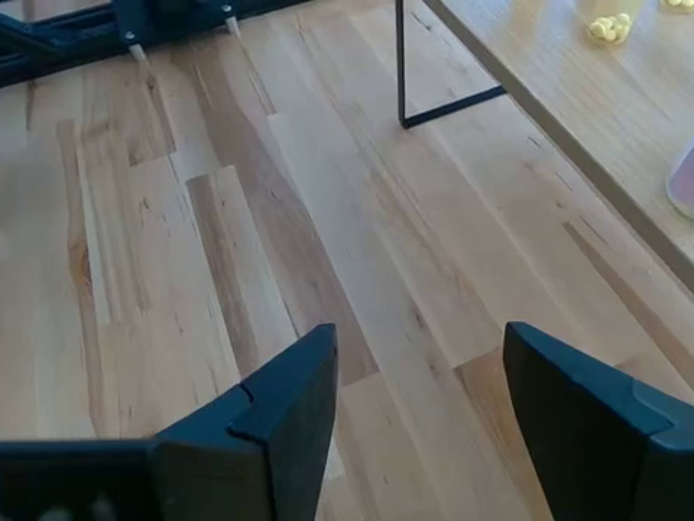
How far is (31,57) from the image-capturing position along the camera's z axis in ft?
1.678

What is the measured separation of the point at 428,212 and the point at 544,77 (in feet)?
0.512

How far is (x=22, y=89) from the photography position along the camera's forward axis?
51.8 centimetres

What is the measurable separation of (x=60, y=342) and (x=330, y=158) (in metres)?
0.253

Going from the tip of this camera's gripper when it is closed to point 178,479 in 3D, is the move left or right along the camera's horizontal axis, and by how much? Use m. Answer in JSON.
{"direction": "left", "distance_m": 0.033}

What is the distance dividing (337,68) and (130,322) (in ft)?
1.033

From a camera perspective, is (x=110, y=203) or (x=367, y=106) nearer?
(x=110, y=203)

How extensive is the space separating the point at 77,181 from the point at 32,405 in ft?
0.665

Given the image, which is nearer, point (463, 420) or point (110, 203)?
point (463, 420)

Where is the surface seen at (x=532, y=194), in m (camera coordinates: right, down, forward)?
(0.154, -0.054, 0.377)

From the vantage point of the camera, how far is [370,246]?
366 mm

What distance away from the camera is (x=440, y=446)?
28.3 cm

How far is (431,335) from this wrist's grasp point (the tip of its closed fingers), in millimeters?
221

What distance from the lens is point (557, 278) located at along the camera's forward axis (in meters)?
0.334

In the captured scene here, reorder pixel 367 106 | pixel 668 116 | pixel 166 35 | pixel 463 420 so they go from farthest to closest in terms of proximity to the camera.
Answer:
pixel 166 35, pixel 367 106, pixel 463 420, pixel 668 116

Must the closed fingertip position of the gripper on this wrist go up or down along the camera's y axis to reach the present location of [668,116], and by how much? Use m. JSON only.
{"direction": "up", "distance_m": 0.088}

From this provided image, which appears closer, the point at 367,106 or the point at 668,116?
the point at 668,116

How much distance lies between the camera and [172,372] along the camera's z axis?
329 mm

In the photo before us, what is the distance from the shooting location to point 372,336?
0.327m

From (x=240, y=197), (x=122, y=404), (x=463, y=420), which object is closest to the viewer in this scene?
(x=463, y=420)

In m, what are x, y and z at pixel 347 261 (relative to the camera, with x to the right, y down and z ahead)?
(0.002, 0.001, 0.362)

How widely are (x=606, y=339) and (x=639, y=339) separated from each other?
2.3 cm

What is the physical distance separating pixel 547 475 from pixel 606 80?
22.2 cm

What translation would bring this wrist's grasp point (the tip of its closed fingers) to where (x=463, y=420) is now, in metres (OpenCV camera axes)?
(0.054, 0.082, 0.182)

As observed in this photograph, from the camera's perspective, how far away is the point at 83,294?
371mm

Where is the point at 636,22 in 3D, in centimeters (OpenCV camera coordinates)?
(16.5, -13.5, 25.2)

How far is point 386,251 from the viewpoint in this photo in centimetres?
36.3
